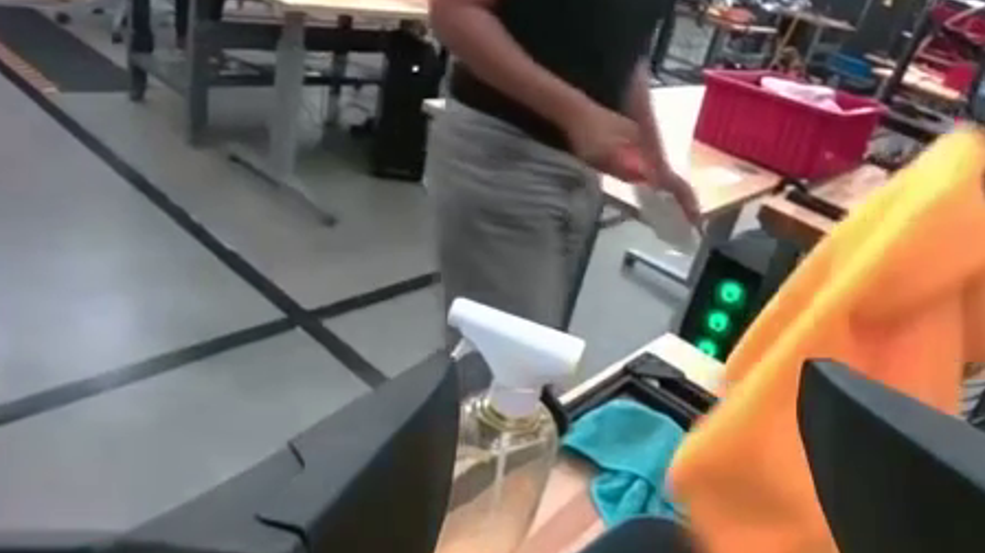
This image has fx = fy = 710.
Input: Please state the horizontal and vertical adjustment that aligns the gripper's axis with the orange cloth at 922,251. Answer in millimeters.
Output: 126mm to the right / 31mm down
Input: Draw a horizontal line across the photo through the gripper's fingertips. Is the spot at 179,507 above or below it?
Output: below
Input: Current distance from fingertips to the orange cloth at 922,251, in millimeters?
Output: 211mm
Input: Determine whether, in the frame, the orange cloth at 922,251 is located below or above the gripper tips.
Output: above
